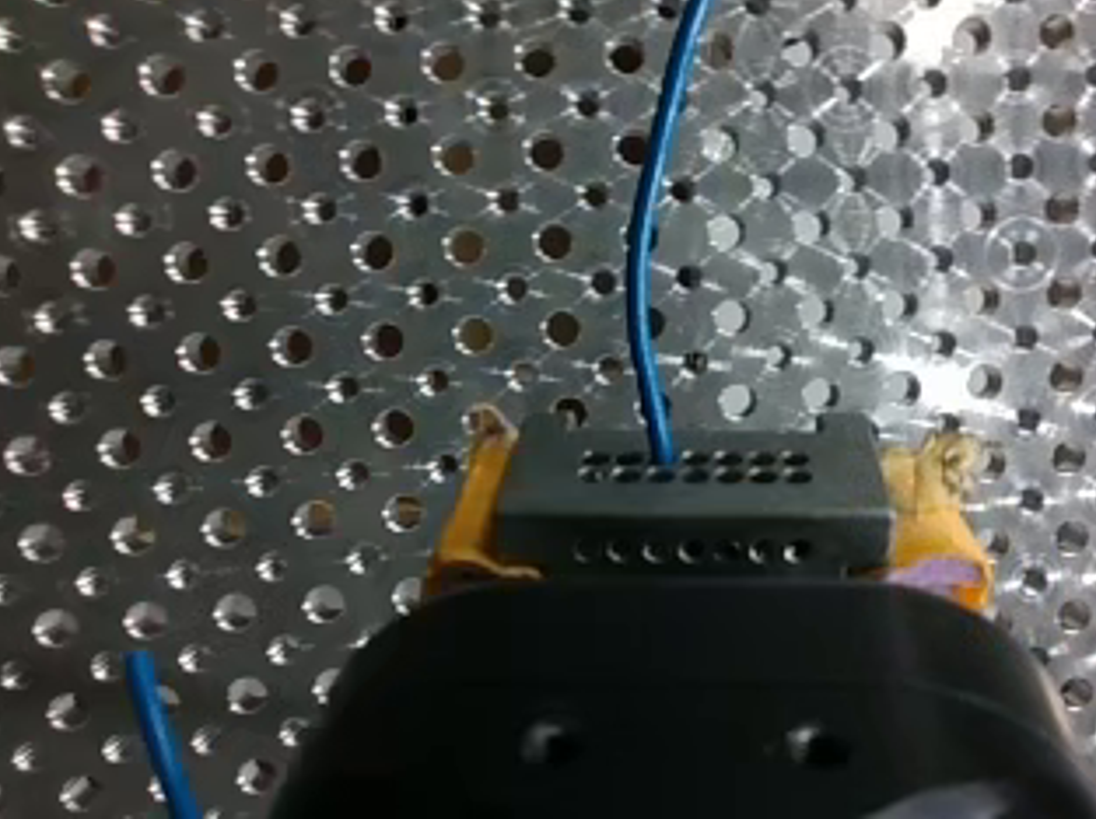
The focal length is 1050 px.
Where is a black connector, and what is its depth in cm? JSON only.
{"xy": [688, 484], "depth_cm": 11.3}
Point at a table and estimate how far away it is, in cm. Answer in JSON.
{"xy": [215, 243], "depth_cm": 23.3}
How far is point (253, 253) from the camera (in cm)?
23.4
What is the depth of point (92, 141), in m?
0.228
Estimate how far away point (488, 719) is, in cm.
7.4
